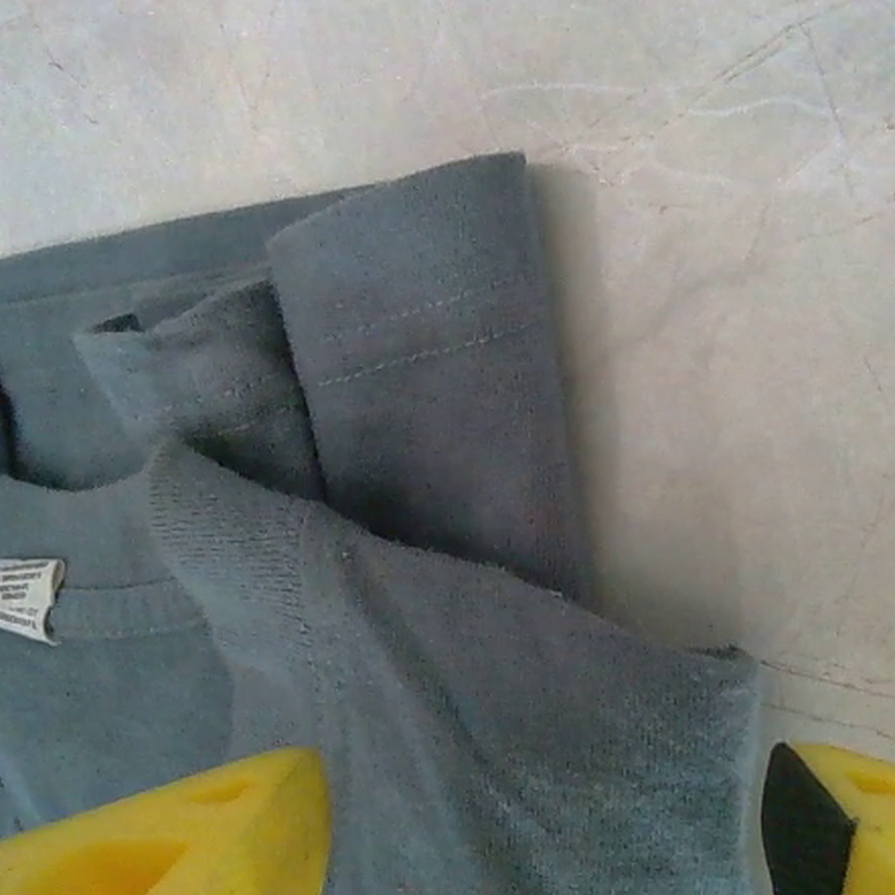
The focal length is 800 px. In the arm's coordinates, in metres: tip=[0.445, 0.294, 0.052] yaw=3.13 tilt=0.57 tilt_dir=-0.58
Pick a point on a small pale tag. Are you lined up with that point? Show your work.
Small pale tag: pixel (21, 600)
Spot straight below the gripper: (594, 741)
Gap right in the picture ~ -0.147 m
Gap up in the picture ~ -0.003 m
Picture right, in the arm's axes = (cos(yaw), sin(yaw)) = (cos(3.13), sin(3.13)) = (-1.000, 0.012)
Picture up, in the arm's axes = (-sin(yaw), cos(yaw)) = (-0.012, -1.000)
Move = gap right * picture right + gap up * picture up = -0.147 * (-1.000, 0.012) + (-0.003) * (-0.012, -1.000) = (0.147, 0.001) m
Target = tip + move = (0.445, 0.294) + (0.147, 0.001) = (0.592, 0.295) m
Length of the move = sqrt(0.147**2 + 0.001**2) = 0.147 m
Lined up (within 0.02 m)? 0.147 >= 0.02, so no
